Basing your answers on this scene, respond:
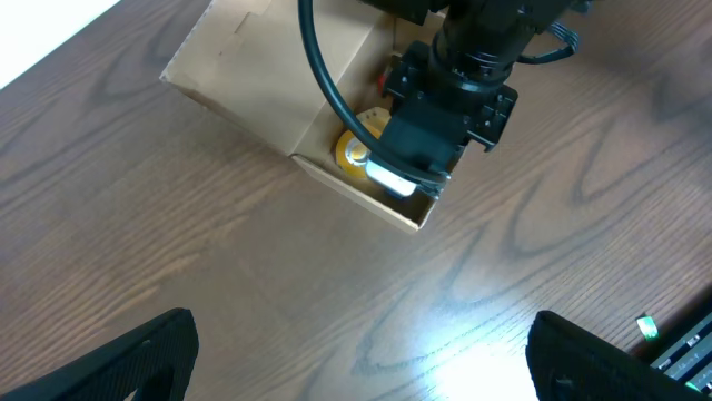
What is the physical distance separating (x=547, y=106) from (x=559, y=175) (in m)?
0.08

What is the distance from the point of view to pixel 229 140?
446 mm

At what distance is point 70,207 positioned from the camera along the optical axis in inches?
17.63

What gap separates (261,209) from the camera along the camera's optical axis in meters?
0.43

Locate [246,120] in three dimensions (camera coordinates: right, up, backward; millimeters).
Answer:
(-108, 77, -348)

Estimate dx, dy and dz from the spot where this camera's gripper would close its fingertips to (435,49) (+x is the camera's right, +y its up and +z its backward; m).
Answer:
(0.056, 0.143, -0.166)

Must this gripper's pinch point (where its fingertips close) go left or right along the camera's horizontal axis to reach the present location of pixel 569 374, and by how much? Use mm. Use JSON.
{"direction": "right", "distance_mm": 47}

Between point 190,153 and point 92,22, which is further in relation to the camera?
point 92,22

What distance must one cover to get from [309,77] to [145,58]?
0.903ft

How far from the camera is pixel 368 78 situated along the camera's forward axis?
0.41m

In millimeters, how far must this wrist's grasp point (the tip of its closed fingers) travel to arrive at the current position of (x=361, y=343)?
330

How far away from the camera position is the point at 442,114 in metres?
0.28

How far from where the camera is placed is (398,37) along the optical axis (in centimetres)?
41.3

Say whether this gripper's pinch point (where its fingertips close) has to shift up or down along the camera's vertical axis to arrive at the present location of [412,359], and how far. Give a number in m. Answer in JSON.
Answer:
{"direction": "down", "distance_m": 0.139}

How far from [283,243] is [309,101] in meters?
0.17

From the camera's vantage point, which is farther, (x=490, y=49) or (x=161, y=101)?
(x=161, y=101)

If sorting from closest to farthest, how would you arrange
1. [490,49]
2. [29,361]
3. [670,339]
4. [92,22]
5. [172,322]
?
[172,322], [490,49], [670,339], [29,361], [92,22]

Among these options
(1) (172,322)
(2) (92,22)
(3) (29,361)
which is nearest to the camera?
(1) (172,322)

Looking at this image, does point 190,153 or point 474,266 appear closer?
point 474,266

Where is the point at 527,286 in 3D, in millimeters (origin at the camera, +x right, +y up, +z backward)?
(186, -95, -397)

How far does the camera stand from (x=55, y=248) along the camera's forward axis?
441 millimetres

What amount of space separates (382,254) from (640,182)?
30.3cm

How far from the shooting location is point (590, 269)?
39.4cm

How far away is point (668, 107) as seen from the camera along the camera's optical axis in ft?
1.36

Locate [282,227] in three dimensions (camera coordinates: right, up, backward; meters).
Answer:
(-0.090, -0.032, -0.426)

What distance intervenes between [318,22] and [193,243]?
0.29 metres

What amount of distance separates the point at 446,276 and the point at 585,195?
18.3 cm
